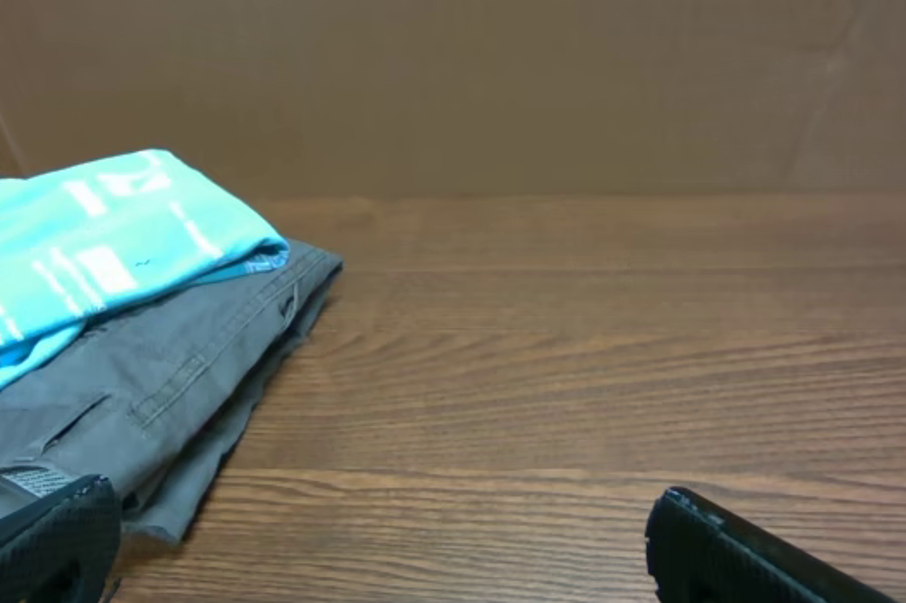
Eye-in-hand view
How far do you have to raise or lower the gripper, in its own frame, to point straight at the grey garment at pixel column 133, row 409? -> down: 0.075 metres
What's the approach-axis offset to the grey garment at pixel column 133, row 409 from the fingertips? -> 0.130 metres
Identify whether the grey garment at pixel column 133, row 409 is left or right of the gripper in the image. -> left
